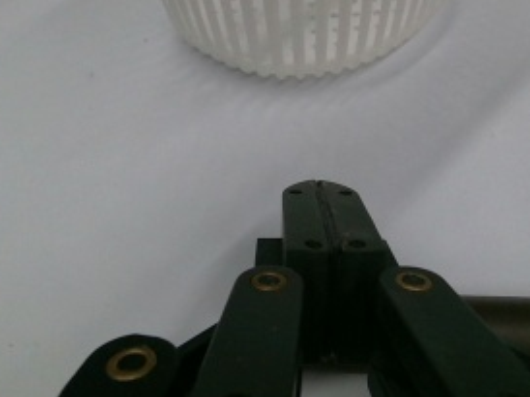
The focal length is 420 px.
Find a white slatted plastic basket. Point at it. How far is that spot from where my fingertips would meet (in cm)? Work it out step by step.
Where the fingertips would meet: pixel (325, 224), depth ~ 11.2 cm
White slatted plastic basket: pixel (281, 30), depth ~ 13.1 cm
Ahead = object depth - fingertip depth = 13.1 - 11.2 = 1.9 cm
Right of the fingertips ~ -1.2 cm
Down from the fingertips ~ -6.0 cm
Total distance = sqrt(ahead**2 + right**2 + down**2) = sqrt(1.9**2 + (-1.2)**2 + (-6.0)**2) = 6.4 cm
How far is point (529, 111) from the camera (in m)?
0.142
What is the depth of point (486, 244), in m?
0.120
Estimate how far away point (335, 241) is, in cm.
8.5
